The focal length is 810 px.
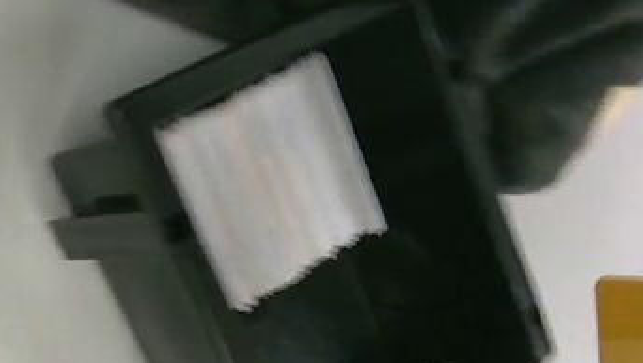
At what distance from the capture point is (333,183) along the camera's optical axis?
23.8 centimetres

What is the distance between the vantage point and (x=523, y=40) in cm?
27.8

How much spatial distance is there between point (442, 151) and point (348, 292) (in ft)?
0.267

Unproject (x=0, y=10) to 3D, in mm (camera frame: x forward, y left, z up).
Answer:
(256, 103, 55)

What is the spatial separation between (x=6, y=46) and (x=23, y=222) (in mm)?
57

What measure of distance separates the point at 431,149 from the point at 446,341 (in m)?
0.082

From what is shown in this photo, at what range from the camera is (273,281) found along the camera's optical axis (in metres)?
0.226

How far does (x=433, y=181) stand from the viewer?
288 millimetres

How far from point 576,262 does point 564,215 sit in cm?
2.5

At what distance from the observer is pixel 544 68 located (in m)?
0.300

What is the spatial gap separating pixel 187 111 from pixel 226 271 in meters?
0.043

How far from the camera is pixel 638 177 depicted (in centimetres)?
47.0

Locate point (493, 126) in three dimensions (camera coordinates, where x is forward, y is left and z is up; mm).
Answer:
(323, -62, 19)

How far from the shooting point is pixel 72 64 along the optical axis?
0.887ft

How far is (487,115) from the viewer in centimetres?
32.0

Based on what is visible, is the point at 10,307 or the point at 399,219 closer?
the point at 10,307

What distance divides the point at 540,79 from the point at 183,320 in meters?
0.157

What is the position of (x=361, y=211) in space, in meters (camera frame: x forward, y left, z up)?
(0.244, -0.011, -0.009)

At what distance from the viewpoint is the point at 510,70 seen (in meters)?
0.289
